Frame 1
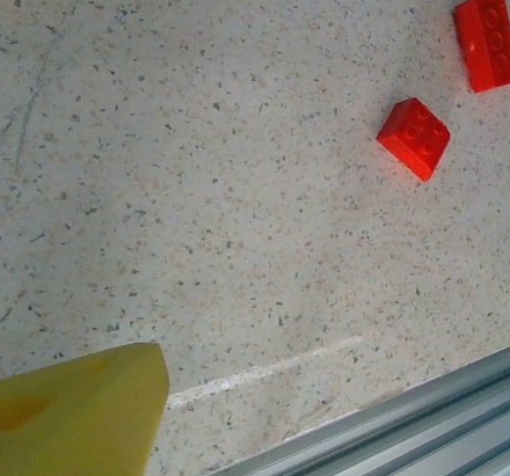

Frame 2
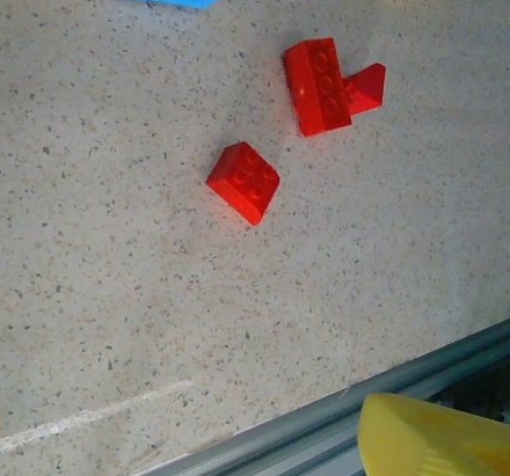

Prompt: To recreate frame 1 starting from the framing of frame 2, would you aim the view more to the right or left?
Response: left

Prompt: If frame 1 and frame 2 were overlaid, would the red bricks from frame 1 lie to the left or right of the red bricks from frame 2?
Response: right

